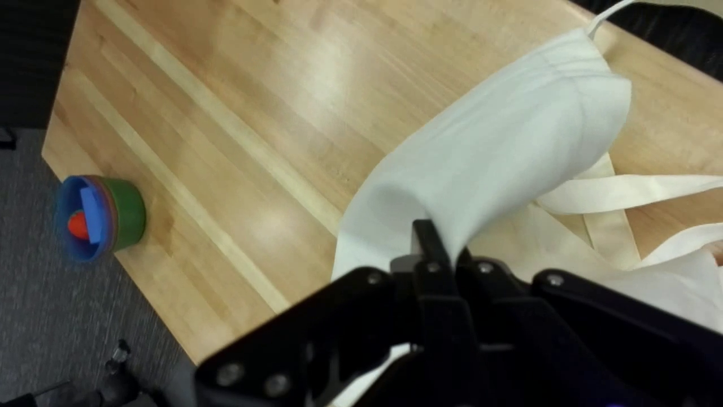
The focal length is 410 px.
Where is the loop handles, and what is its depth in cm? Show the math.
Pixel: (637, 193)
Endpoints: (628, 174), (631, 207)
Apparent size = √((631 - 628)² + (207 - 174)²) = 33 px
Real size ≈ 2.4 cm
Depth = focal length × real size / apparent size = 410 × 2.4 / 33 = 29.8 cm
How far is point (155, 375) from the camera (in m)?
2.318
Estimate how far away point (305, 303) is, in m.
0.107
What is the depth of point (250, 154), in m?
0.495
